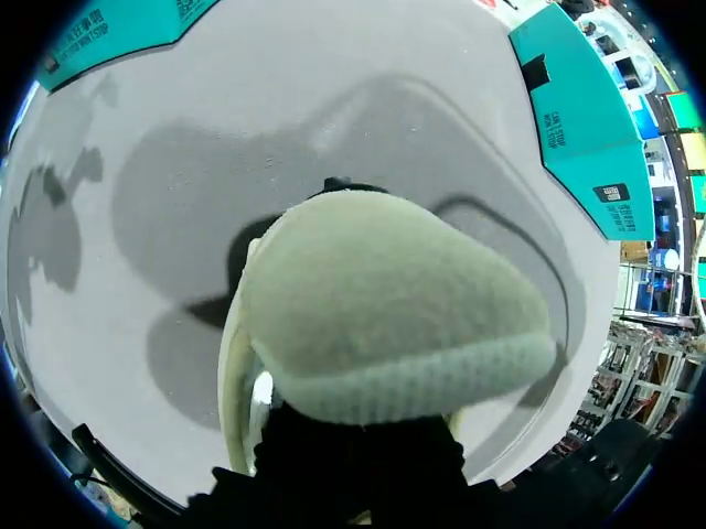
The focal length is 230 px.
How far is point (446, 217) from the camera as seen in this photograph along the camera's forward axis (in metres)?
0.156

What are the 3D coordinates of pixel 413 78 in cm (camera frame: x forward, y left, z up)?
(14.9, -4.7, 14.5)

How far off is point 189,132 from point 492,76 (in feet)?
0.999

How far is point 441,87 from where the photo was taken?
6.15 inches

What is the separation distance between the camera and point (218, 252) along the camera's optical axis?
0.119 meters

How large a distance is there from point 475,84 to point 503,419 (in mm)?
387

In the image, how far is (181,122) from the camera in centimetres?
10.6

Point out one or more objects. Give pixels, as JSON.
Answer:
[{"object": "shoe", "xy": [386, 320]}]

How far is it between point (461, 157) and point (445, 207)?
0.048 m

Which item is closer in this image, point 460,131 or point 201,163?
point 201,163

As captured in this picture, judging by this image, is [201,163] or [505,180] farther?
[505,180]

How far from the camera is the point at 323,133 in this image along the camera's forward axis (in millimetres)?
133

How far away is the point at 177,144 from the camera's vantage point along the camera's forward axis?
107 mm

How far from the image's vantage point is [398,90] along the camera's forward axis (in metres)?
0.146

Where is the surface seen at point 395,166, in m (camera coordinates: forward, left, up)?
(0.145, -0.026, 0.058)

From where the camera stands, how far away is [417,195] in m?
0.150

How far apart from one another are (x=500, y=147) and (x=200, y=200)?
0.246m

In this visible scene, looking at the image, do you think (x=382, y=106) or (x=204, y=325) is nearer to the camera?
(x=204, y=325)
